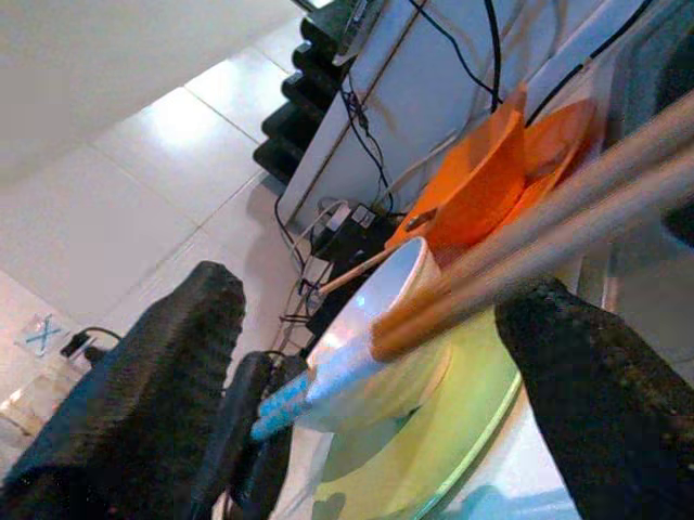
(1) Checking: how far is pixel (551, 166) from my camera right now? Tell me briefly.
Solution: In this image, the depth of pixel (551, 166) is roughly 0.354 meters.
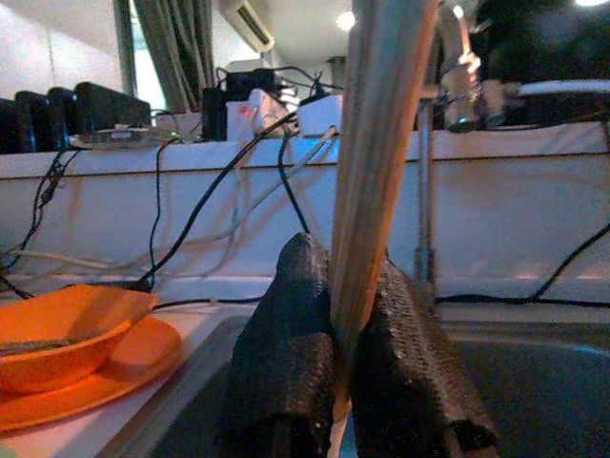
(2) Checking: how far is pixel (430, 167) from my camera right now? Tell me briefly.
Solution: In this image, the depth of pixel (430, 167) is roughly 0.436 meters.
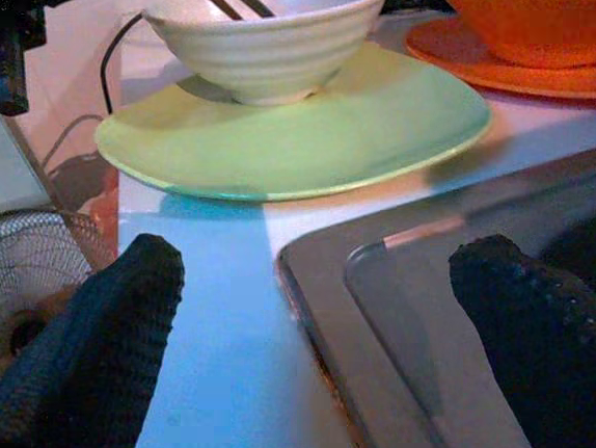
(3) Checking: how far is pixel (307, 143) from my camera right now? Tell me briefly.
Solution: In this image, the depth of pixel (307, 143) is roughly 0.222 meters.
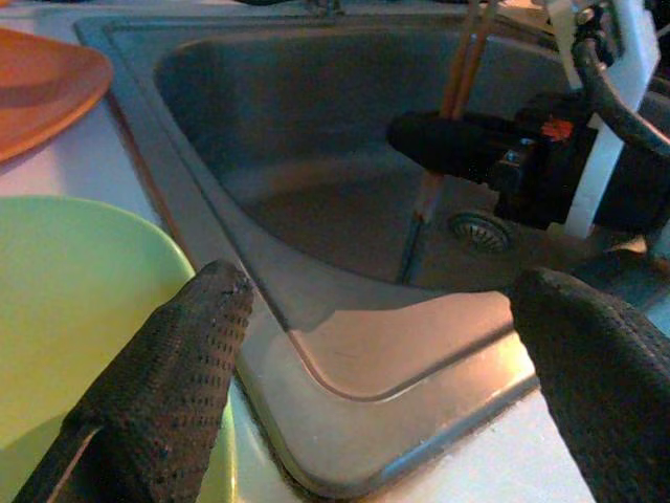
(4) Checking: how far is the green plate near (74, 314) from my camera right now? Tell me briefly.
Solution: In this image, the depth of the green plate near (74, 314) is roughly 0.121 meters.
